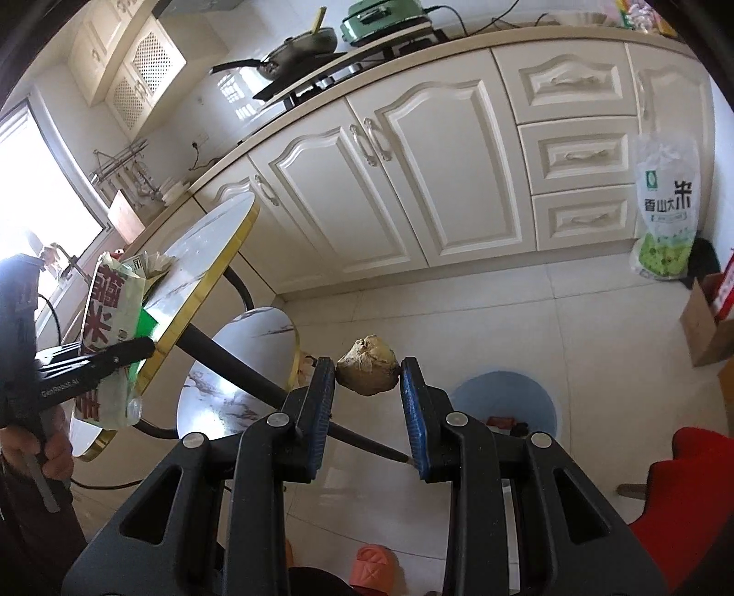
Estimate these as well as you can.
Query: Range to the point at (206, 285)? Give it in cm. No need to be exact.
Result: about 23 cm
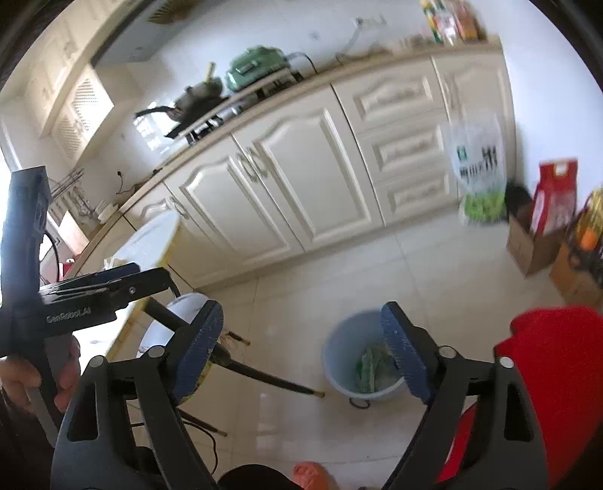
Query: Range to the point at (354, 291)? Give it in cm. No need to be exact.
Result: about 98 cm
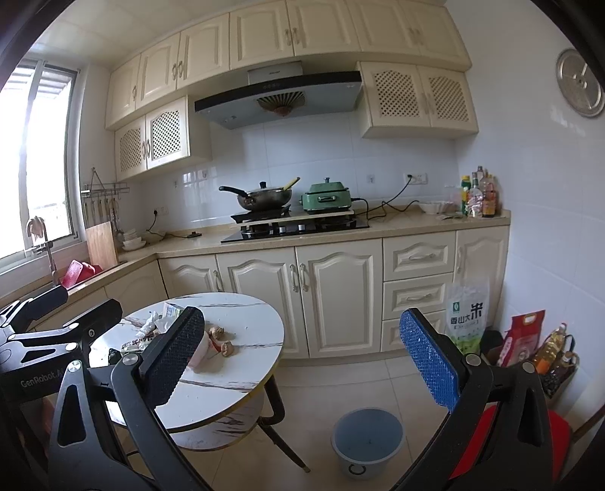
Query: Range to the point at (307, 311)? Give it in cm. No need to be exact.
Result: about 115 cm
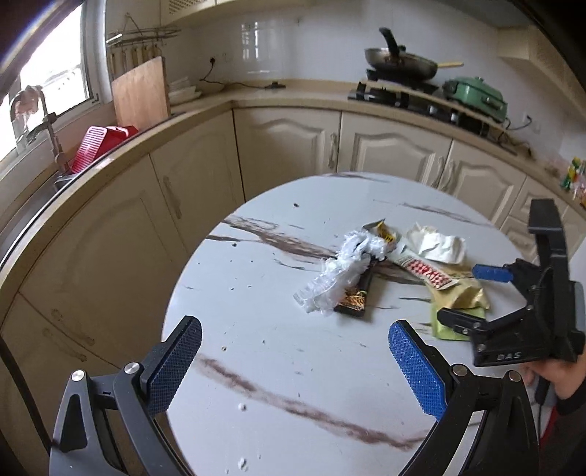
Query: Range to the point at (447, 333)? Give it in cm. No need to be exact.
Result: about 25 cm
